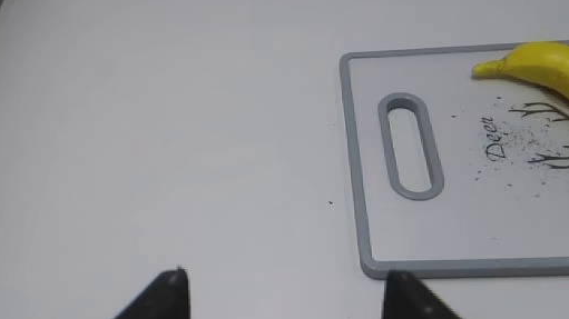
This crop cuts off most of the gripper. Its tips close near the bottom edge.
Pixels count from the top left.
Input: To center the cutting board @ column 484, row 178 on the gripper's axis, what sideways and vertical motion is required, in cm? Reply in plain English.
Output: The alignment correction needed for the cutting board @ column 484, row 178 in the gripper frame is 15.2 cm right and 8.0 cm down.
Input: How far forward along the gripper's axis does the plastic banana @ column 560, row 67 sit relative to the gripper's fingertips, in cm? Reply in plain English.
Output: The along-axis distance from the fingertips to the plastic banana @ column 560, row 67 works out to 34.1 cm.
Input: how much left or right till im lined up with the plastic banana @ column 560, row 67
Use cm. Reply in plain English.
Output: The side-to-side move that centers the gripper on the plastic banana @ column 560, row 67 is 22.3 cm right.
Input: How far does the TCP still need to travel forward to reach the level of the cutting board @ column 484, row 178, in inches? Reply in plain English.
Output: Along where the gripper points, the separation between its tips and the cutting board @ column 484, row 178 is 11.1 in.
